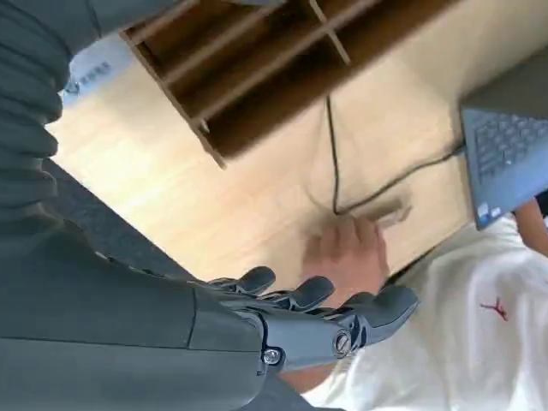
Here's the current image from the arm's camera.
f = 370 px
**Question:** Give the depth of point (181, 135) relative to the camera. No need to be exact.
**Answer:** About 36 centimeters.

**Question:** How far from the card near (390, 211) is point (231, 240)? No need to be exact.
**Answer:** About 22 centimeters.

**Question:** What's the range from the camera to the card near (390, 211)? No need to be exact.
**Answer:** Its depth is about 50 centimeters.

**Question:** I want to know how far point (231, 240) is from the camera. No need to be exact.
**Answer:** Approximately 45 centimeters.

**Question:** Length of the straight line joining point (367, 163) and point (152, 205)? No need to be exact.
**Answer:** Roughly 25 centimeters in a straight line.

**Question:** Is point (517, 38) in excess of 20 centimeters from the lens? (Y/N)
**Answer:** Y

